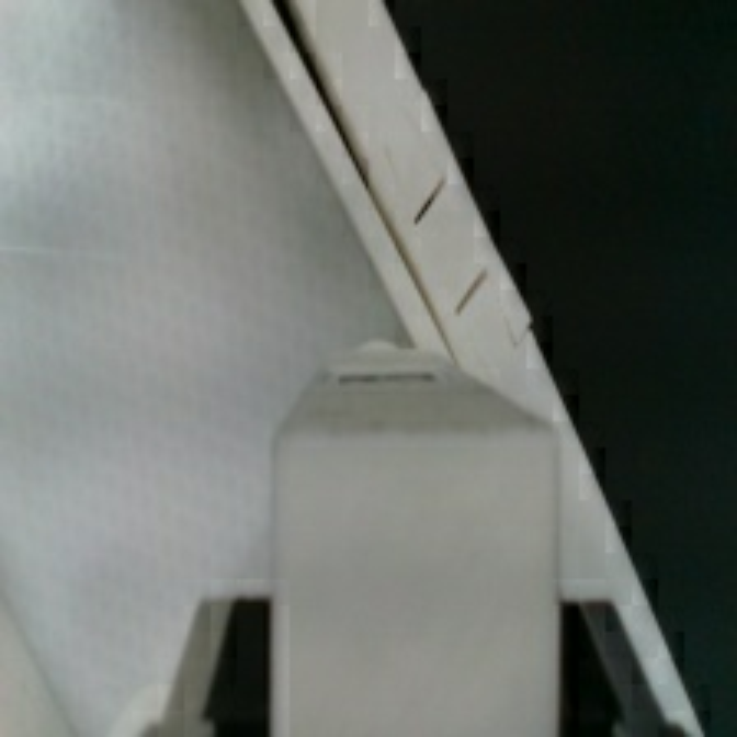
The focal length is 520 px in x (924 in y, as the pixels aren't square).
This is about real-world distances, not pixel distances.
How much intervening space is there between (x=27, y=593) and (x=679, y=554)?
229 mm

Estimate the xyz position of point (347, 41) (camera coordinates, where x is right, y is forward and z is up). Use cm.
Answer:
(-0.8, 15.3, 5.3)

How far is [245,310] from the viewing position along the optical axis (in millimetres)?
179

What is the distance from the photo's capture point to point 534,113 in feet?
0.593

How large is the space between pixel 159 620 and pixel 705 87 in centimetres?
21.7

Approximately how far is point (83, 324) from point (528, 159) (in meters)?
0.156

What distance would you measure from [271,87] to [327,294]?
44 mm

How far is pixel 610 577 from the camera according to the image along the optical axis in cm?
15.7

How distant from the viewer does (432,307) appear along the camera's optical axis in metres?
0.156

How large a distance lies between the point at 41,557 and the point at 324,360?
105 millimetres

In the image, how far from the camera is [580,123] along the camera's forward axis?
0.181m

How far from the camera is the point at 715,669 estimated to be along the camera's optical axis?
18.7cm

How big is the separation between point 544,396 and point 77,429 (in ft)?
0.507

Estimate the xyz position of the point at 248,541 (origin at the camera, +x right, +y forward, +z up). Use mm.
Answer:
(-44, 181, -35)

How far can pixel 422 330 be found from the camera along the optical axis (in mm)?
156

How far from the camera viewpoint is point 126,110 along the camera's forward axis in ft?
0.580

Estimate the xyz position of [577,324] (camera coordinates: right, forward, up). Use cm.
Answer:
(7.1, 18.3, 0.8)

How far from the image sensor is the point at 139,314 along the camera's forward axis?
0.178 metres
